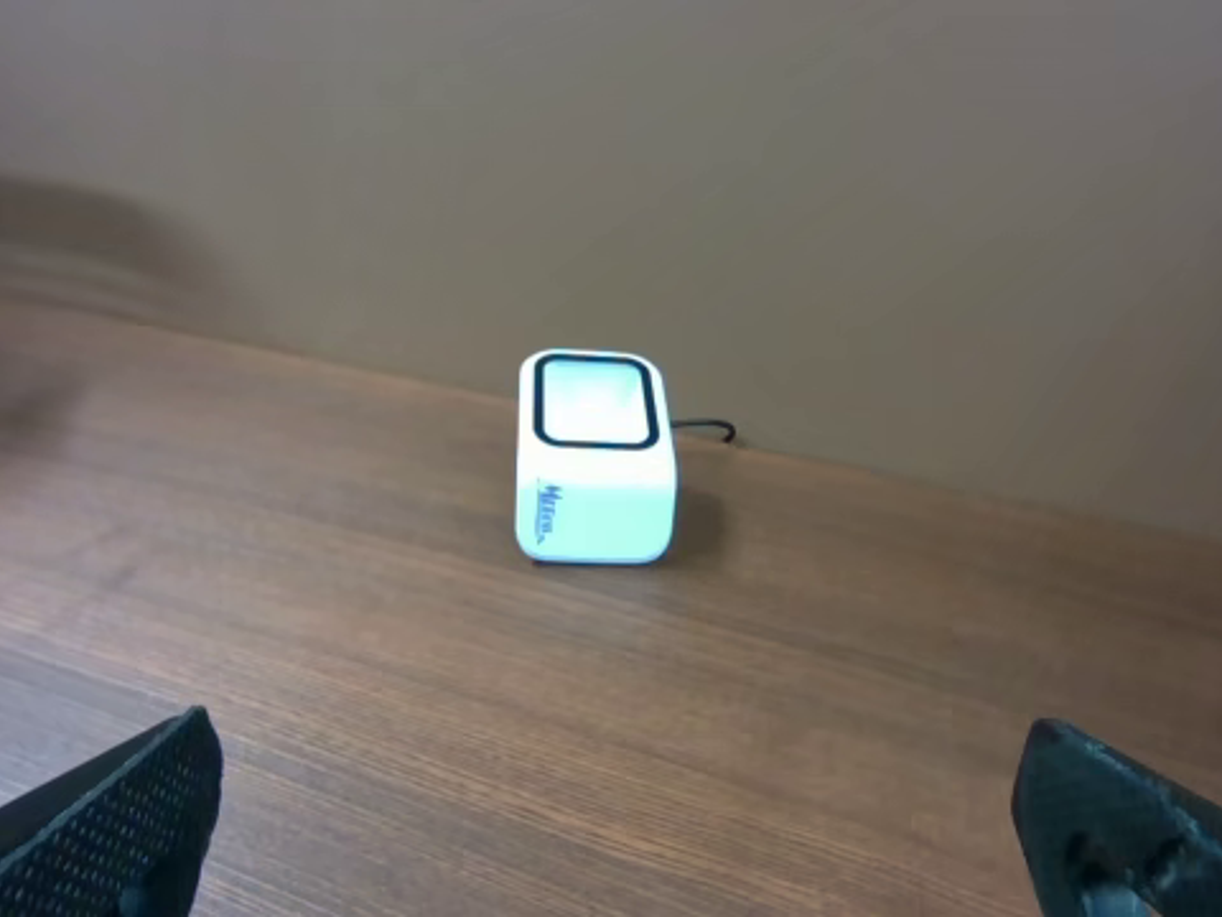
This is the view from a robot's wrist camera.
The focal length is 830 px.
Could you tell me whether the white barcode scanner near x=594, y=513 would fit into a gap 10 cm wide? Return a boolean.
true
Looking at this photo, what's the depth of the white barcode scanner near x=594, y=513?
45.9 cm
